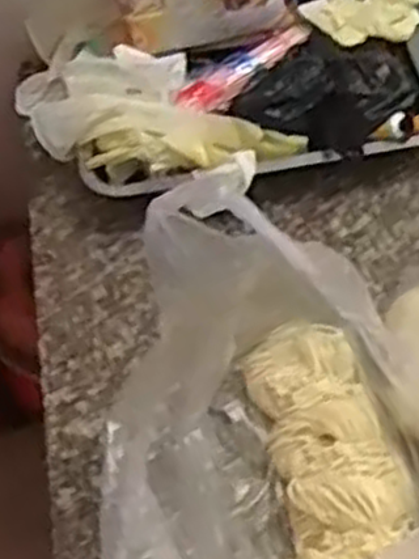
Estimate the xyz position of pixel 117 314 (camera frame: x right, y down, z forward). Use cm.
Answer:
(-8.1, 3.0, 87.1)

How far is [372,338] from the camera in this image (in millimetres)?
607

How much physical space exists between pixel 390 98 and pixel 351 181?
8.7 centimetres

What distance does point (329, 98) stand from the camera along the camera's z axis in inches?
35.03

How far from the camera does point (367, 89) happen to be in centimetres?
89.3

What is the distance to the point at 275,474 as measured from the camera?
29.74 inches

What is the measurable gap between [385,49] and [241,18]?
0.492 ft

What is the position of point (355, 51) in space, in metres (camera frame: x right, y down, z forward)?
(0.146, -0.229, 0.940)

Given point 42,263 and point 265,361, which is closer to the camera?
point 265,361

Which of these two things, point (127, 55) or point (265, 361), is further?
point (127, 55)

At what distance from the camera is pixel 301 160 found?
2.895ft

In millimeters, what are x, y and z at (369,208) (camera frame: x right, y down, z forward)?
(152, -67, 897)

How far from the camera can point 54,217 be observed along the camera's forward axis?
36.74 inches

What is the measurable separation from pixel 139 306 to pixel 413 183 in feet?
0.936

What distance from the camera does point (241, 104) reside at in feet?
2.976

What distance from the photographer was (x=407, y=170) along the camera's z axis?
35.94 inches

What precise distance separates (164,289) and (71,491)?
219 millimetres

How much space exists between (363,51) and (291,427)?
40.1 centimetres

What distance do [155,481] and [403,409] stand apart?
18.4cm

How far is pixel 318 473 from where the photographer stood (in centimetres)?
72.7
